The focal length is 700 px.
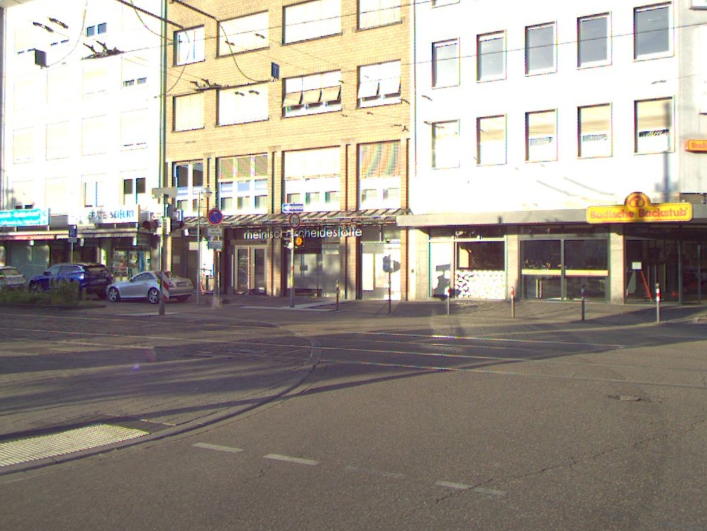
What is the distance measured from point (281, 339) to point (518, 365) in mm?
4200

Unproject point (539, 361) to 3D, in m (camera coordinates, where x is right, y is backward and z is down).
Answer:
(2.52, -9.82, 1.26)

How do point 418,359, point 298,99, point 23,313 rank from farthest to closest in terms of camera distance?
point 298,99
point 23,313
point 418,359

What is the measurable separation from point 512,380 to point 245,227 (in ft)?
80.3

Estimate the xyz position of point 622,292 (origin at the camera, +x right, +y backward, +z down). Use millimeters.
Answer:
(9048, -24494, 856)

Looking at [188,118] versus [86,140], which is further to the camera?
[86,140]

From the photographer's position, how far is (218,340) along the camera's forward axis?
11.7 m

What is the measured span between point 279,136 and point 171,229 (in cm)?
764

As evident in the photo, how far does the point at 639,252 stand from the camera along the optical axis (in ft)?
96.1

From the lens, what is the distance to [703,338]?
13.2m

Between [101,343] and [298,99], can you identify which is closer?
[101,343]

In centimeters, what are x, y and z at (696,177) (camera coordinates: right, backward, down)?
(1106, -2349, -275)

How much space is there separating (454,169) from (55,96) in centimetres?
2371

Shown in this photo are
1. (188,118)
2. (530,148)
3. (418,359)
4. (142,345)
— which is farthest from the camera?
(188,118)

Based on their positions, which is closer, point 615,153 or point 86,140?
point 615,153

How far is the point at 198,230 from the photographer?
1292 inches

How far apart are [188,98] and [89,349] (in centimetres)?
2530

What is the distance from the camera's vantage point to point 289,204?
25.4 m

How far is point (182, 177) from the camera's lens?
33.6m

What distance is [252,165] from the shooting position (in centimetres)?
3165

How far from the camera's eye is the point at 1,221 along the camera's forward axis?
38.4 m

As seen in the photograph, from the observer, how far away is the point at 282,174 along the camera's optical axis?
3093 cm

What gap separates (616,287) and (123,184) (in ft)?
78.2
